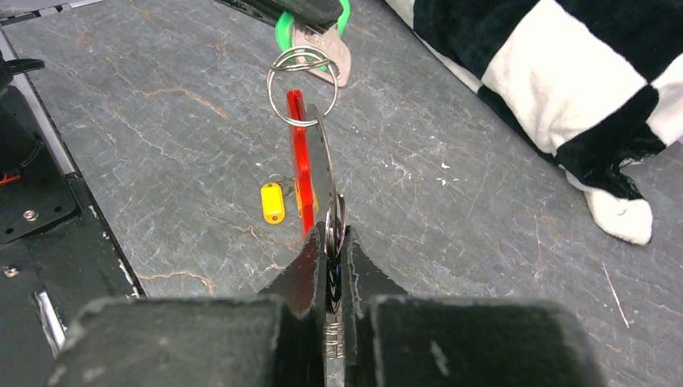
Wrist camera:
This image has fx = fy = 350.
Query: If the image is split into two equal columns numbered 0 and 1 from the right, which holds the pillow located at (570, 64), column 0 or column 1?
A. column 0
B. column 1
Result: A. column 0
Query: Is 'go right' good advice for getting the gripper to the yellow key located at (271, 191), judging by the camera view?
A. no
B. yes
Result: A. no
